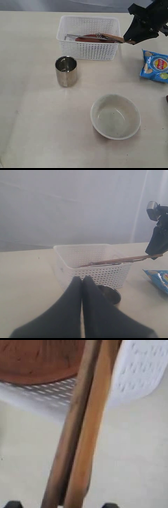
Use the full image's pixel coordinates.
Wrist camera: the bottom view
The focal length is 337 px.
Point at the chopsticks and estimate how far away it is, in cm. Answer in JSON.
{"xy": [84, 428], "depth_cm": 14.0}
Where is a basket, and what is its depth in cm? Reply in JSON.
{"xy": [149, 352], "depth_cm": 17.2}
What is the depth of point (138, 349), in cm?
15.6
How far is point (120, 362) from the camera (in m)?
0.139
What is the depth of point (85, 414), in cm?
14.2
